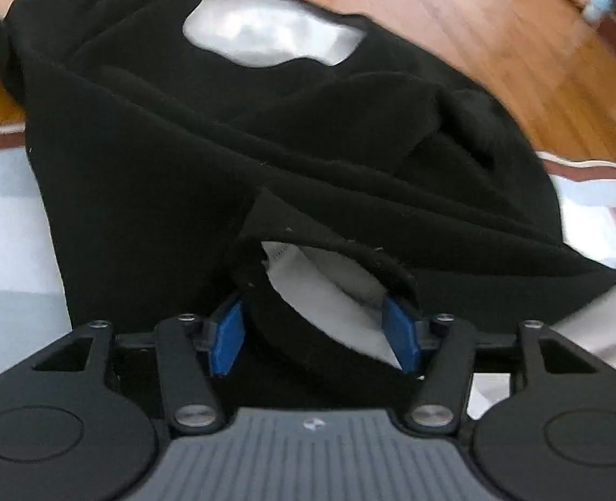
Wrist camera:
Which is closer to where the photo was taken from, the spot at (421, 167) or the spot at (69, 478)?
the spot at (69, 478)
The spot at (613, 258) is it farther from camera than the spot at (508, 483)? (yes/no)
yes
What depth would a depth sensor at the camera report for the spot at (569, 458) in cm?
4.7 centimeters
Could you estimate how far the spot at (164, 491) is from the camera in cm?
4.8 centimeters
